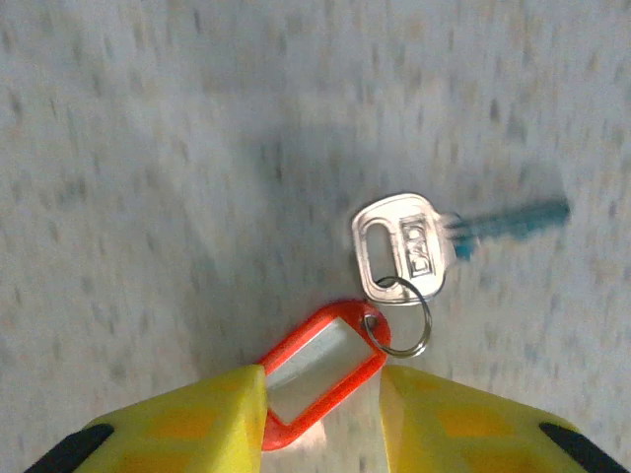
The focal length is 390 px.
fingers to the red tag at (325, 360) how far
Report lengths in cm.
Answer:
0.6 centimeters.
